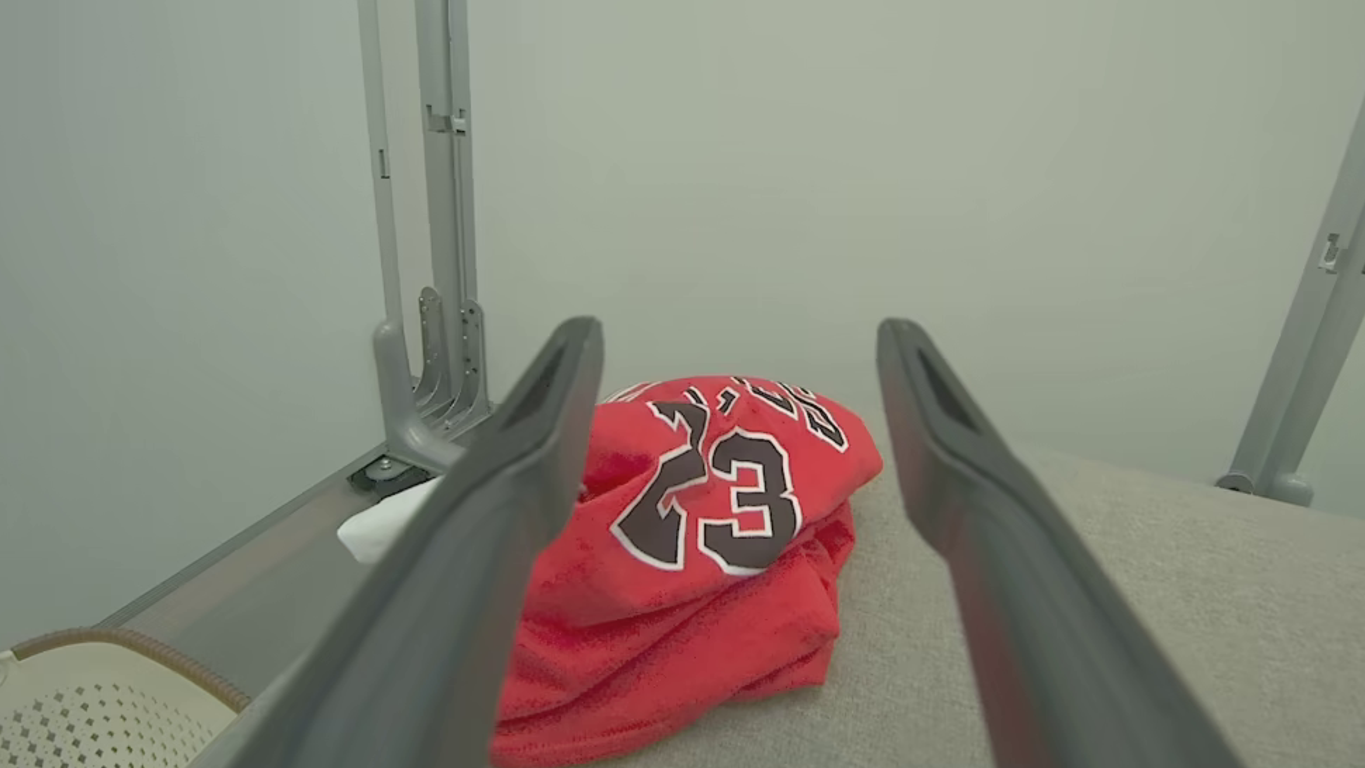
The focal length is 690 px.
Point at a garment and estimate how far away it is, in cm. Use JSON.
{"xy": [678, 622], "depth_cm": 26.6}
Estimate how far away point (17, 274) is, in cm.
50.1
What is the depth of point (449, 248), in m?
0.987
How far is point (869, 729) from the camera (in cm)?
27.5
